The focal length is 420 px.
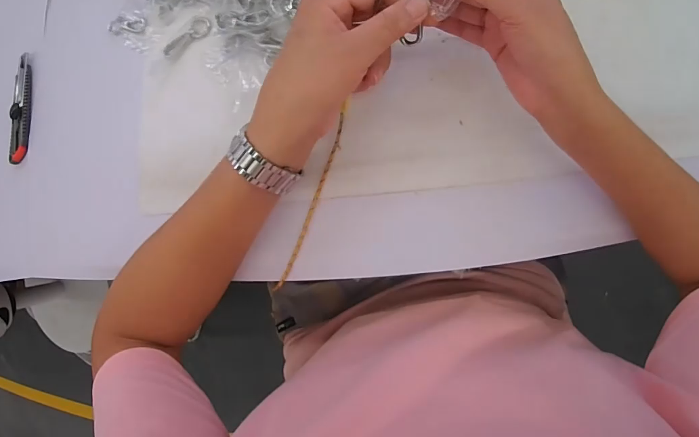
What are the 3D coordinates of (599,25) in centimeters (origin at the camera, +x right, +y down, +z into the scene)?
(25.3, -18.7, 32.8)

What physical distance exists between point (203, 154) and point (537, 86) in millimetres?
294

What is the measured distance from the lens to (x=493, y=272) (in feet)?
1.590

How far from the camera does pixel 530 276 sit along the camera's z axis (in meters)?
0.504

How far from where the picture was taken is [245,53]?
353 millimetres

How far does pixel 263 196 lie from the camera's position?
1.000 feet

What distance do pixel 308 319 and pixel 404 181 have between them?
257mm

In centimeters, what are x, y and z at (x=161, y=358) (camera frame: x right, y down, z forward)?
(-15.7, 12.1, 31.1)

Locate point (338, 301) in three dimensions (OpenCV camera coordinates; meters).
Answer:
(-0.013, 0.104, 0.514)

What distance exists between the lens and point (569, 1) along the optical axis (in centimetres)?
33.2

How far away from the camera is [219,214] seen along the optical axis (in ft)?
0.968

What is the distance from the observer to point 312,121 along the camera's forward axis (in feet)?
0.895

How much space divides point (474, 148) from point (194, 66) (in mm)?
282

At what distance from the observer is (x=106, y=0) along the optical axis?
0.397m

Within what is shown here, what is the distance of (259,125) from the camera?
0.273 m
